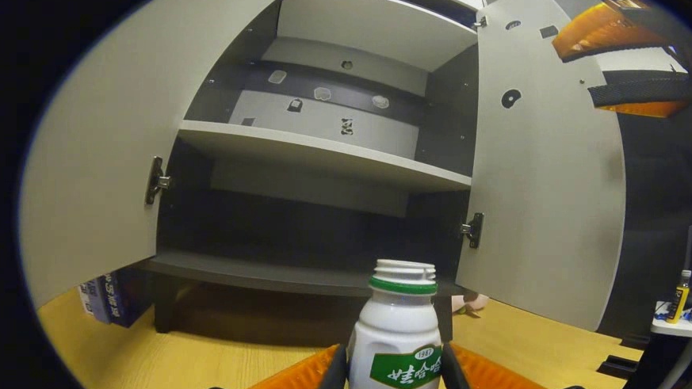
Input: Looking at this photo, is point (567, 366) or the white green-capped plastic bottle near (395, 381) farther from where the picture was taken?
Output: point (567, 366)
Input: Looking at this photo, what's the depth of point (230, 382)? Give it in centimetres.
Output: approx. 18.5 centimetres
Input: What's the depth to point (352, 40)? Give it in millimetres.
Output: approx. 592 millimetres
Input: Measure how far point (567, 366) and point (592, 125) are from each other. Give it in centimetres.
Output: approx. 46.6 centimetres
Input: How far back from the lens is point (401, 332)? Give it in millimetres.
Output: approx. 99 millimetres
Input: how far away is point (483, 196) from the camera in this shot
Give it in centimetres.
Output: approx. 35.4 centimetres
